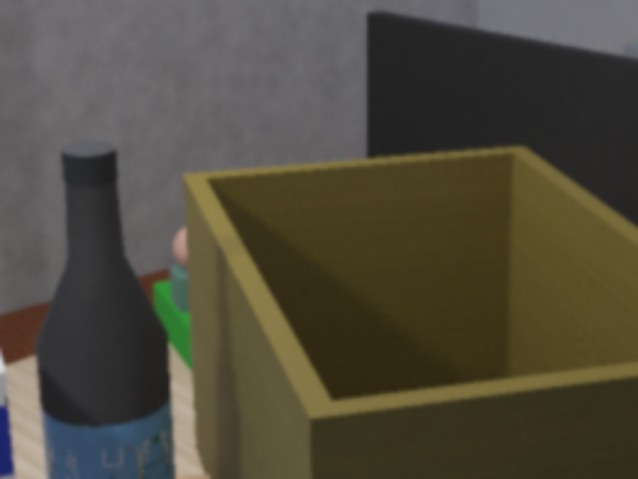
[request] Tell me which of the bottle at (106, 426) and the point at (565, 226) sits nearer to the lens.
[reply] the bottle at (106, 426)
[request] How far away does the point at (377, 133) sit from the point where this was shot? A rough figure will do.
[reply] 142 centimeters
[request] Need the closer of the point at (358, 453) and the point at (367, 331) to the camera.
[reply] the point at (358, 453)
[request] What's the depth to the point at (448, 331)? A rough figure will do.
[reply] 104 centimeters
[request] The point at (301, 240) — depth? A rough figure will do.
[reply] 98 centimeters
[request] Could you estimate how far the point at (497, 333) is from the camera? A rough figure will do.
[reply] 105 centimeters
